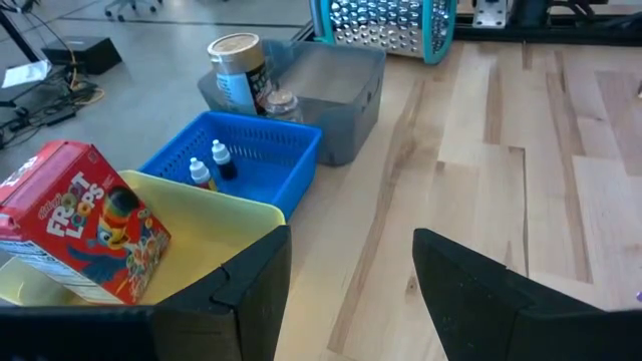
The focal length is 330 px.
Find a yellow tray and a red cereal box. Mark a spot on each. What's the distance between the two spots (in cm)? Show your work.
Yellow tray: at (215, 222), depth: about 29.4 cm
Red cereal box: at (81, 230), depth: about 22.4 cm
Offset across the image: about 7.0 cm
Depth offset = 29.4 - 22.4 = 7.0 cm
Distance = sqrt(offset across the image^2 + depth offset^2) = sqrt(7.0^2 + 7.0^2) = 9.9 cm
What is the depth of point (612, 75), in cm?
43.2
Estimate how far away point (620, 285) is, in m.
0.24
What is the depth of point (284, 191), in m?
0.28
